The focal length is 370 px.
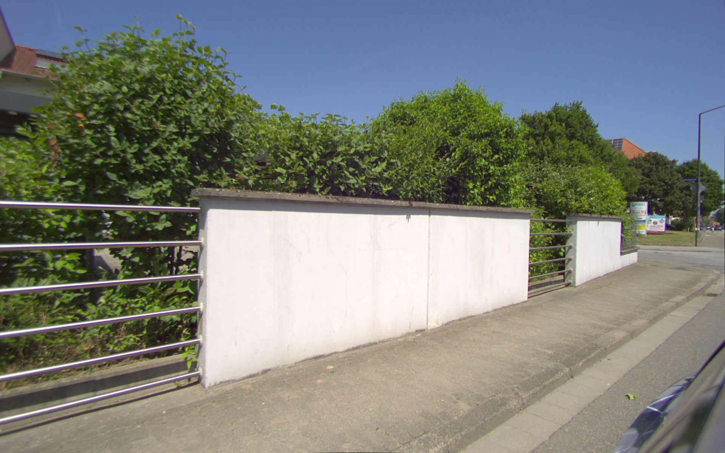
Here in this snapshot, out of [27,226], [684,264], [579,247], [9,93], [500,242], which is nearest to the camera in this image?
[27,226]

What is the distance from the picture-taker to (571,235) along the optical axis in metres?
9.12

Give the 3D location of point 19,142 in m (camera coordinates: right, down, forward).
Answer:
(-2.82, -0.64, 3.13)

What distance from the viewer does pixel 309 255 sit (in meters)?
3.61

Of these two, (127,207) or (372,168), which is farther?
(372,168)

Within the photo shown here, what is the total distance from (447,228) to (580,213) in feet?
15.8

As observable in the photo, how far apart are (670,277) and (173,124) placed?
12.2 metres

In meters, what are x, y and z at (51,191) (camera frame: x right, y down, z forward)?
(-2.57, -0.25, 3.15)

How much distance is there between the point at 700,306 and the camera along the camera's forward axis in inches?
273

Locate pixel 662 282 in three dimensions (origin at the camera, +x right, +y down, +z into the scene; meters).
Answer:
(7.28, 1.39, 8.94)

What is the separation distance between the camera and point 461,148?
5.19 metres

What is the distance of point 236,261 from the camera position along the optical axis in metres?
3.17

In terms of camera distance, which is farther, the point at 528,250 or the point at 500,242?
the point at 528,250

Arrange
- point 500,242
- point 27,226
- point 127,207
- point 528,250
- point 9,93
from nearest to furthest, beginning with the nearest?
point 127,207, point 27,226, point 9,93, point 500,242, point 528,250

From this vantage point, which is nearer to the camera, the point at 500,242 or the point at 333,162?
the point at 333,162

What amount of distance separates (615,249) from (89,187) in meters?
12.1

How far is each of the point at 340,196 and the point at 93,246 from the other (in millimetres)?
2344

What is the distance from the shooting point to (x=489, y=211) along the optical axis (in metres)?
5.66

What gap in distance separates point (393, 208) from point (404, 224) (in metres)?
0.28

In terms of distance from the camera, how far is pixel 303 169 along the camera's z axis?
391 cm

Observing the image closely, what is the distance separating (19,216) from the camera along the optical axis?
2839mm

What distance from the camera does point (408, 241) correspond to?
450 cm

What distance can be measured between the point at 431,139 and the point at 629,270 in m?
9.29
